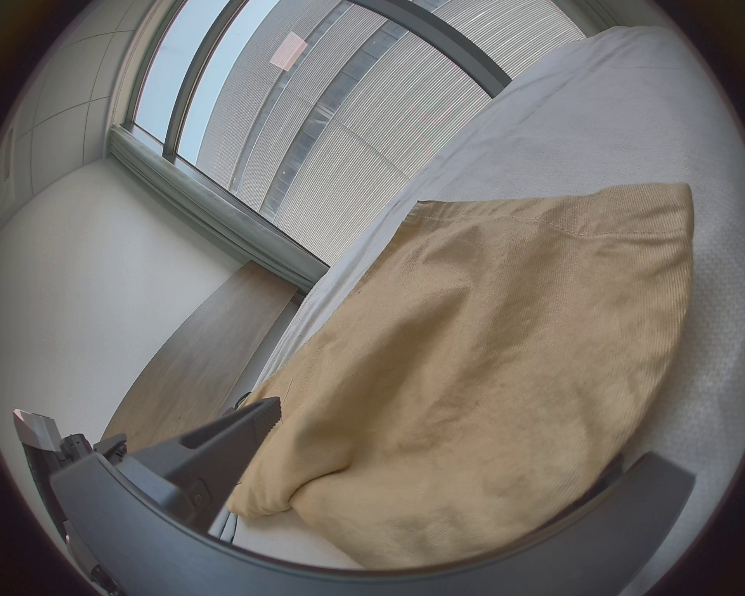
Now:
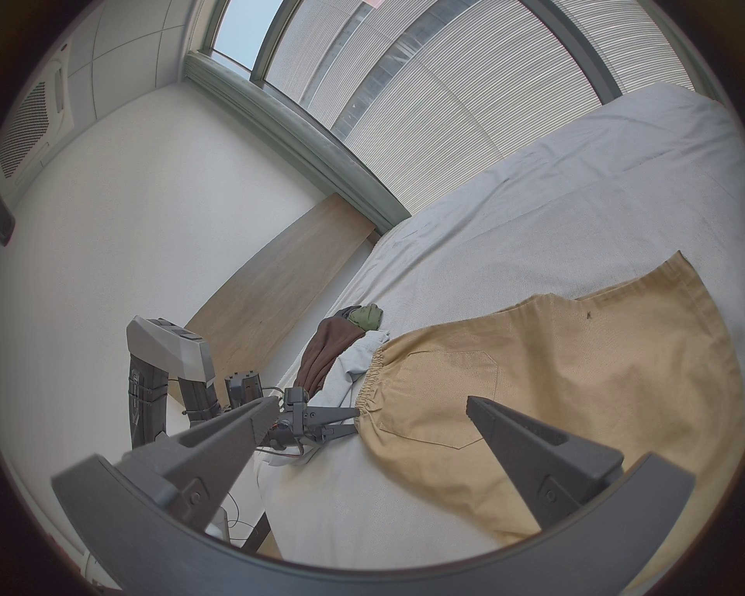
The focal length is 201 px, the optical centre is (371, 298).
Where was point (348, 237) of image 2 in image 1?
[267, 306]
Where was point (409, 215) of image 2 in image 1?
[327, 270]
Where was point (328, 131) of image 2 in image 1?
[236, 199]
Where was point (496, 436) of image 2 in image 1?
on the gripper
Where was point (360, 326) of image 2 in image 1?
hidden
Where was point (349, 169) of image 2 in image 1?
[258, 234]
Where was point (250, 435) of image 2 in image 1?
on the gripper
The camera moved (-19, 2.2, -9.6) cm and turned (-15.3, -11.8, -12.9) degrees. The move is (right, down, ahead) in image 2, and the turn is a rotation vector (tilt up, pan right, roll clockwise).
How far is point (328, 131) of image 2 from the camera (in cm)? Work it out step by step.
In image 1: (236, 199)
Lens distortion: too large to triangulate
Depth by eye ≈ 112.3 cm
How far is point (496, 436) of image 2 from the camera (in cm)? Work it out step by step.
In image 1: it moves with the camera, so can't triangulate
Depth by eye ≈ 6.2 cm
